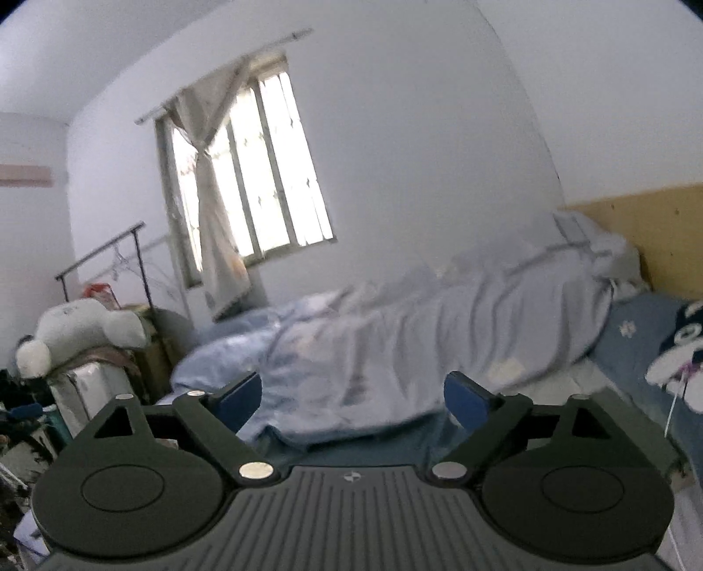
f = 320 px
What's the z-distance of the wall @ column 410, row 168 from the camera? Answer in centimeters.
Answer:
142.1 centimeters
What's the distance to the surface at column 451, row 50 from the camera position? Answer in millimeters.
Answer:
1275 millimeters
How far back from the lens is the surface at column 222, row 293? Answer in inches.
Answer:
60.5 inches
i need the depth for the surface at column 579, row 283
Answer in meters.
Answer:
0.787 meters
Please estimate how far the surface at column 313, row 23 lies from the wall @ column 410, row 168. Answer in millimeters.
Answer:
1055 millimeters
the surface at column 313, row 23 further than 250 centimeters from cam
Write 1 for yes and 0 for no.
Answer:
0
